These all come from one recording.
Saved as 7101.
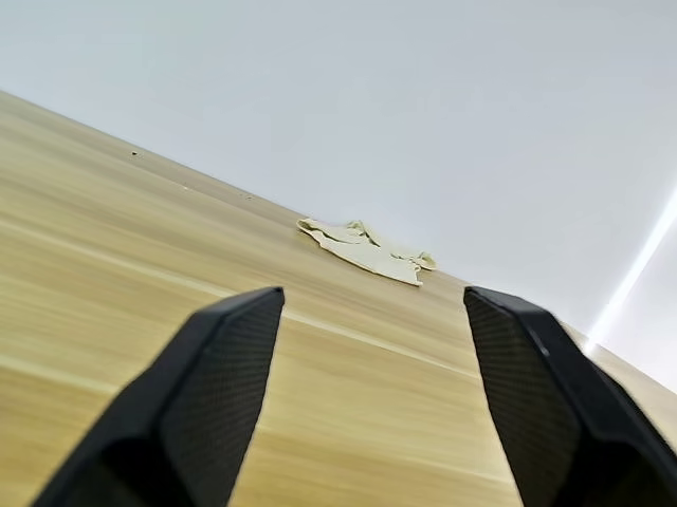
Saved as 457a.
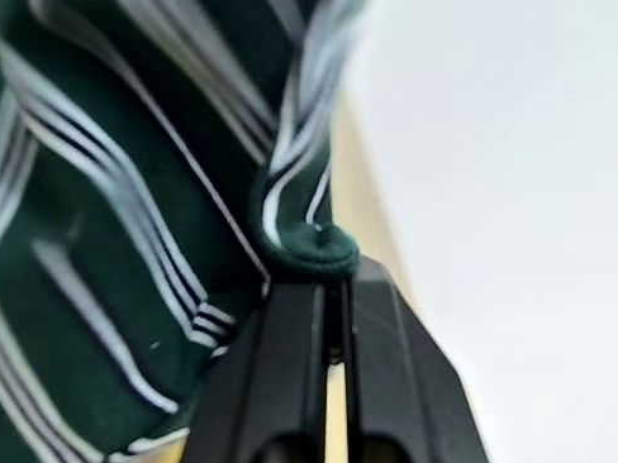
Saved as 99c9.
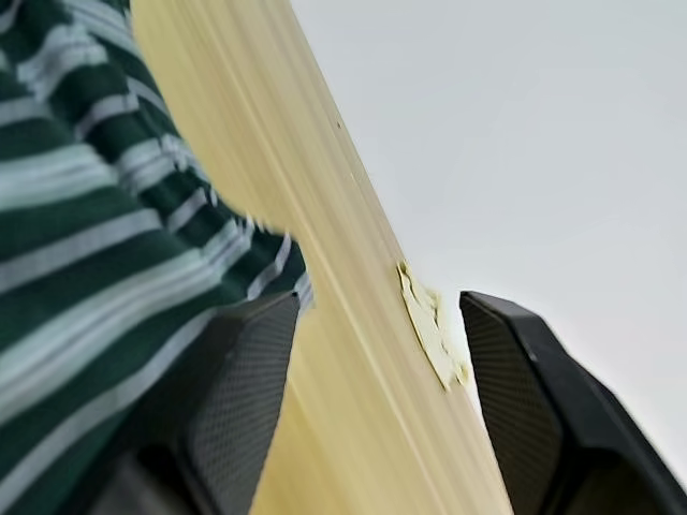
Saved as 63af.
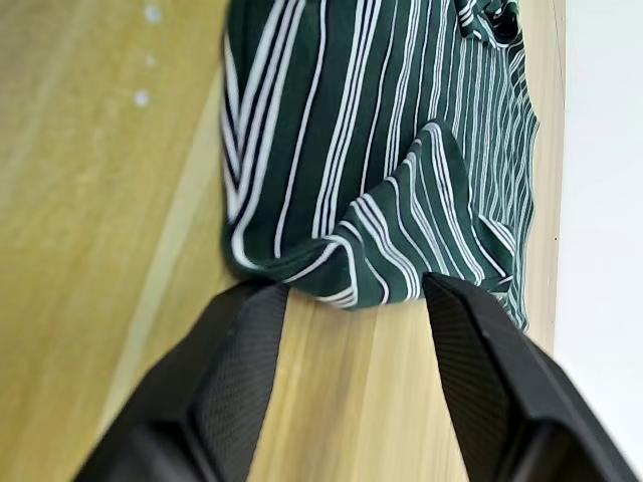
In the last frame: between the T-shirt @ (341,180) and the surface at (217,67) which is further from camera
the T-shirt @ (341,180)
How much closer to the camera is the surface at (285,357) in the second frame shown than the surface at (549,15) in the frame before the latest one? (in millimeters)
428 mm
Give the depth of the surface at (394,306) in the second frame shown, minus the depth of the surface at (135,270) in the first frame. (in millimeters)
-158 mm
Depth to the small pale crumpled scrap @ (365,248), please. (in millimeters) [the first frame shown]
551 mm
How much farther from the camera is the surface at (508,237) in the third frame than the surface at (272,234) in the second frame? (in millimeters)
486 mm
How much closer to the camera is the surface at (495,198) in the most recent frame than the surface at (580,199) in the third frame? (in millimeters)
232 mm
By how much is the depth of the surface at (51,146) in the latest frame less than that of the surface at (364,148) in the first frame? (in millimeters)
501 mm
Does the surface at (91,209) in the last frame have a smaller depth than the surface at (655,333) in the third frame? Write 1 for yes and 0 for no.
1
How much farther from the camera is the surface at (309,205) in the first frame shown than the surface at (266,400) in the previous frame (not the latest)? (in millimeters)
524 mm
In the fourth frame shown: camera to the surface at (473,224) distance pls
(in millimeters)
242 mm
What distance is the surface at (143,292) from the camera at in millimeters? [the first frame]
212 mm
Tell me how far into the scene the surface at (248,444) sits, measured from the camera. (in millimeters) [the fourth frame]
72 mm
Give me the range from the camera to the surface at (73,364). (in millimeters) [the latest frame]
75 mm
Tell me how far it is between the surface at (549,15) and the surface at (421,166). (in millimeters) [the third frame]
283 mm
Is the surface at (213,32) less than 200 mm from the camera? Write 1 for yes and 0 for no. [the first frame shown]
0
